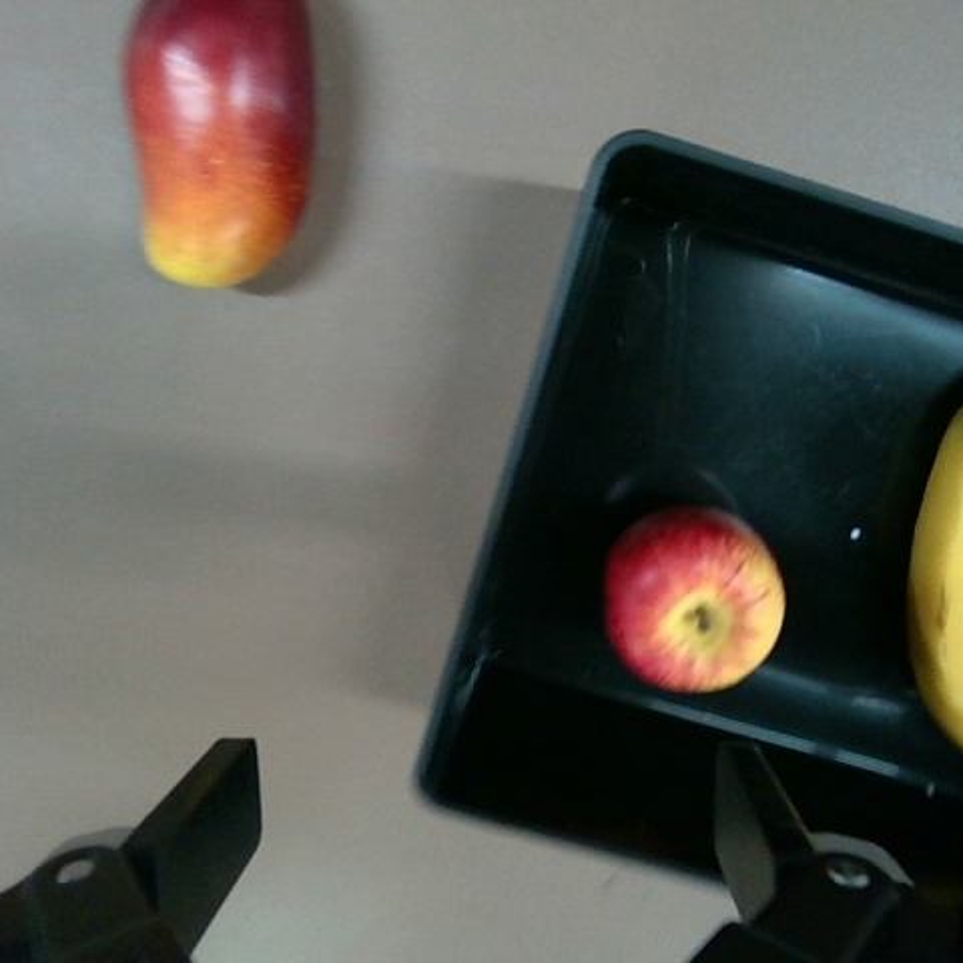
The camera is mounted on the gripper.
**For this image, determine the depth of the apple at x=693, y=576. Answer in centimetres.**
The depth is 29.2 centimetres.

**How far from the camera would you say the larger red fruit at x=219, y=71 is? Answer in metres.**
Approximately 0.261 metres.

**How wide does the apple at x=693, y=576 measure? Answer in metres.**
About 0.069 metres, judging by the image.

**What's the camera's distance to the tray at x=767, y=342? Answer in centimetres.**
Around 33.1 centimetres.

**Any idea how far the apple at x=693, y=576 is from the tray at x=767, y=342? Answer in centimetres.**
11.1 centimetres

